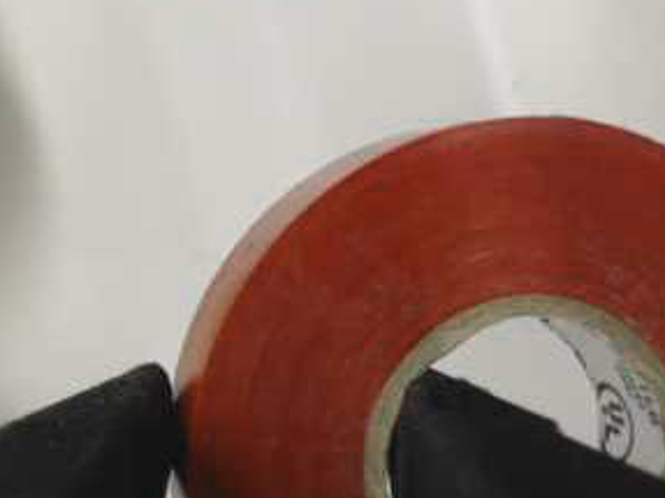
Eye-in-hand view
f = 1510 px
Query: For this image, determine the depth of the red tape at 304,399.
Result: 5.5 inches
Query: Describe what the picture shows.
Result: A roll of red tape sits between two black gripper fingers, one of them inside its hole, against a plain whitish background.
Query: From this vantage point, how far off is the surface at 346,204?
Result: 5.5 inches
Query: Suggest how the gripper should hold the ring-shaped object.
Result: Pinch its rim, one finger inside the hole.
